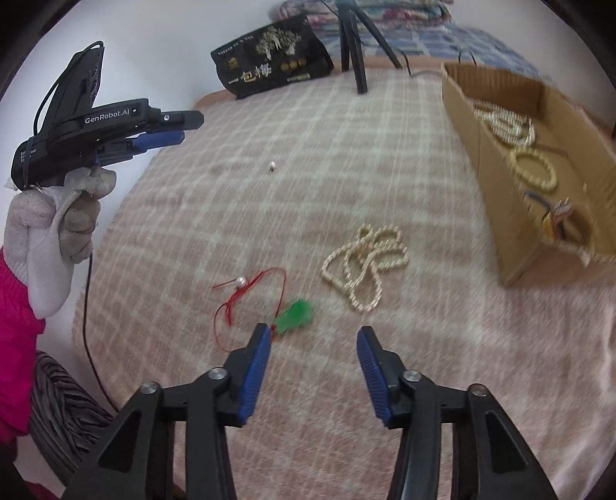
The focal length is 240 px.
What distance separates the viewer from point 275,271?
185mm

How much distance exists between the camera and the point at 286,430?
130mm

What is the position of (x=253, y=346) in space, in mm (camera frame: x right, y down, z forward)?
(-23, 32, 91)

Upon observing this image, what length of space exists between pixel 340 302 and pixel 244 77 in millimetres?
506

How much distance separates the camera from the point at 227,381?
0.233 feet

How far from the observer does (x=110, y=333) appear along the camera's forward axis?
242 mm

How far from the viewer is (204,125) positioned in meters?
0.413

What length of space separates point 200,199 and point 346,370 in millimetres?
260

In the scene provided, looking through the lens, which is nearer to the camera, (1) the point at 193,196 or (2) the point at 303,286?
(2) the point at 303,286

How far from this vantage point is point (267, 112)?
332 mm

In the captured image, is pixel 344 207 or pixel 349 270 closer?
pixel 349 270

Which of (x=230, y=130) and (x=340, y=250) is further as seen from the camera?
(x=230, y=130)

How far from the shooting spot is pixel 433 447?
0.136 ft

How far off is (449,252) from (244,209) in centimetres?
19.2

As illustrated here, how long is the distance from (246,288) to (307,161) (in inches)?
5.68

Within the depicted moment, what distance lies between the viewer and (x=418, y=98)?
0.766 ft

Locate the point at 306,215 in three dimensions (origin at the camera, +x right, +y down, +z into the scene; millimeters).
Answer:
(-3, -44, 198)
